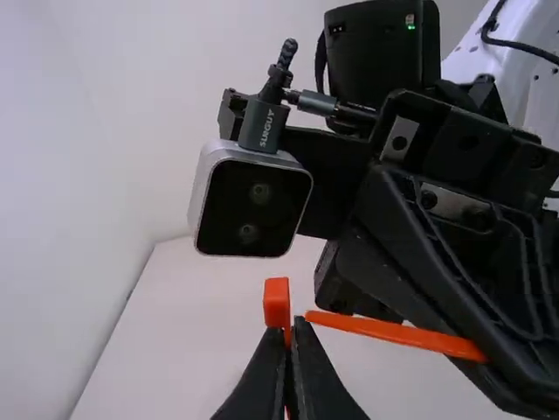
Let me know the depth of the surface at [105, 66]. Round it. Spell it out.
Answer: eighty-two centimetres
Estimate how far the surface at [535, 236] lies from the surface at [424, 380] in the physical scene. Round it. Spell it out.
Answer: forty-one centimetres
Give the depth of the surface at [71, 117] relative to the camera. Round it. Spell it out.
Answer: seventy-six centimetres
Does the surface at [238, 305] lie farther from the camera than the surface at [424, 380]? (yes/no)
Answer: yes
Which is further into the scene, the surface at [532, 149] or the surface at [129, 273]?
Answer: the surface at [129, 273]
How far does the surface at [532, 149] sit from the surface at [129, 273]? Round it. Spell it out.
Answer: eighty-eight centimetres
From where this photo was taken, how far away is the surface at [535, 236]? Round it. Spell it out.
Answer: twelve centimetres
